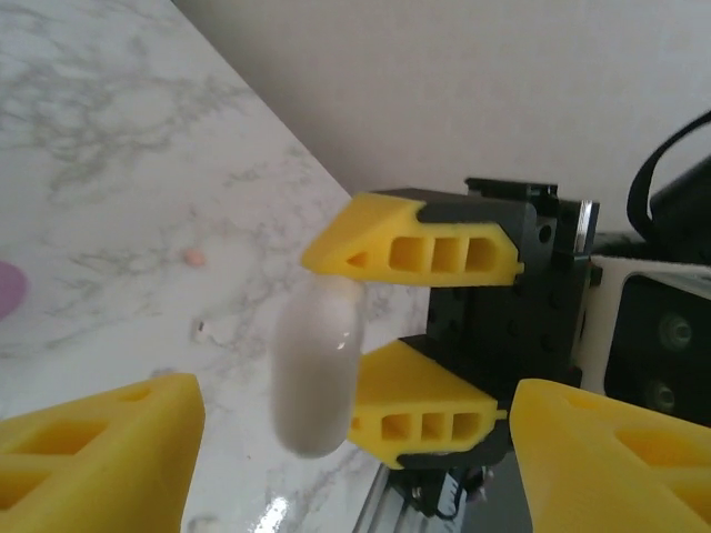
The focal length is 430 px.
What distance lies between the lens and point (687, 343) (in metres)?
0.111

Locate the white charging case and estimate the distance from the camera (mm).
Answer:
(317, 372), 95 mm

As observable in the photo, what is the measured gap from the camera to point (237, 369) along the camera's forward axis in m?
0.434

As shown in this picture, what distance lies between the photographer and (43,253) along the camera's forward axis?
371 mm

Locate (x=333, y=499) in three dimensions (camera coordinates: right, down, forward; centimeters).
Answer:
(-1.9, 23.3, 42.9)

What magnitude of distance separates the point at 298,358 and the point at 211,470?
334 mm

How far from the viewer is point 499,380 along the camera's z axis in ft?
0.517

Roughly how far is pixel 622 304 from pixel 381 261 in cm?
7.7

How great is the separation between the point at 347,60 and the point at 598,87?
1.195 feet

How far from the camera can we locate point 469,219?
0.416 feet

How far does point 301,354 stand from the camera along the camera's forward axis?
0.313ft

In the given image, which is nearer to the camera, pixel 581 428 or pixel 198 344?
pixel 581 428

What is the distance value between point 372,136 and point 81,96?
0.420 metres

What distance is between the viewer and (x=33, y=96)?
1.444 feet

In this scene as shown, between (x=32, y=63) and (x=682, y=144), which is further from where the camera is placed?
(x=682, y=144)

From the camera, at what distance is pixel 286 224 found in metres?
0.587

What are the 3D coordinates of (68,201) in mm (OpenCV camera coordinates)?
(-271, -61, 408)

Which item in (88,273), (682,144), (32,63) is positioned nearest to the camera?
(88,273)
